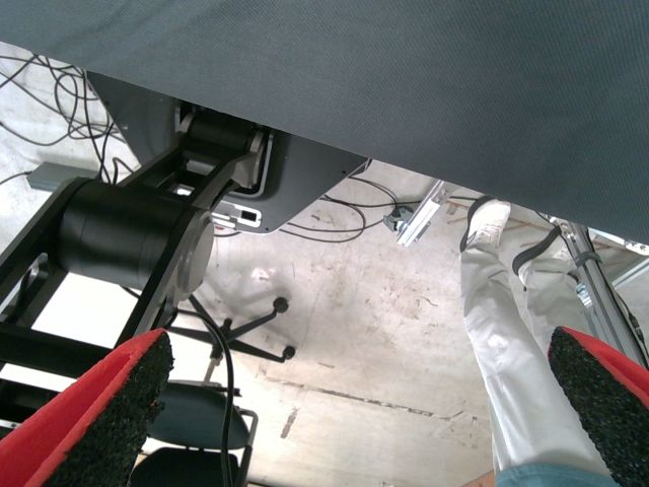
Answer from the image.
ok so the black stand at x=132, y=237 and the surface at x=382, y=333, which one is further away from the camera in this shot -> the surface at x=382, y=333
